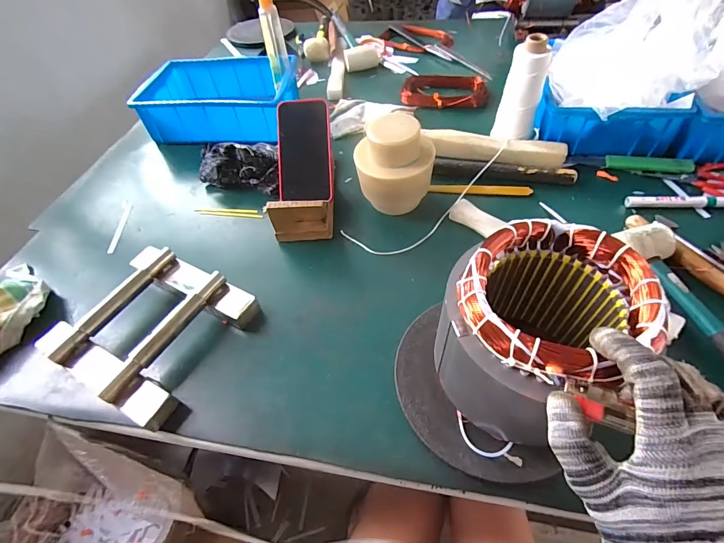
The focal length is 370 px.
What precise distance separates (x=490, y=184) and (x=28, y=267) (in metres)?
0.71

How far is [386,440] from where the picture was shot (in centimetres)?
37.0

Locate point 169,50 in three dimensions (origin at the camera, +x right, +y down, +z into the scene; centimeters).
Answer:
(-81.3, -93.2, 155.6)

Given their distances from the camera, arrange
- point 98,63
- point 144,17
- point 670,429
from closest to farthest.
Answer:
point 670,429
point 98,63
point 144,17

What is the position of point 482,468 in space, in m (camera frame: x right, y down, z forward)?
(0.110, 0.180, 0.336)

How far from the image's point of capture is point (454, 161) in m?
0.61

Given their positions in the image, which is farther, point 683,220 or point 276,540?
point 276,540

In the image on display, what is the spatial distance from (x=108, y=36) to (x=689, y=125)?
5.630 feet

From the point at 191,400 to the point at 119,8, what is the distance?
5.299 ft

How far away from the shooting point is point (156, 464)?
25.77 inches

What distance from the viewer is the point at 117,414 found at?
0.39 metres

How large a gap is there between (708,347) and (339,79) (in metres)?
0.79

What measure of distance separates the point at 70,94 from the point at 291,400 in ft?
4.54

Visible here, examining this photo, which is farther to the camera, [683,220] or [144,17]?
[144,17]

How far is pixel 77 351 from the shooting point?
42.3cm

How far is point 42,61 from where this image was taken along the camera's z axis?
1106 millimetres

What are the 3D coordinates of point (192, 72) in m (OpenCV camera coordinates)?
(-0.375, -0.441, 0.817)

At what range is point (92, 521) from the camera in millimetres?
758

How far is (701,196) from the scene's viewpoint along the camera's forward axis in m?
0.52

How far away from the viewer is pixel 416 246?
1.721ft

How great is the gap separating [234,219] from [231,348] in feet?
0.76

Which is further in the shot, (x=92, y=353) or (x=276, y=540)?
(x=276, y=540)

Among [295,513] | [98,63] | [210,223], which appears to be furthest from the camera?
[98,63]
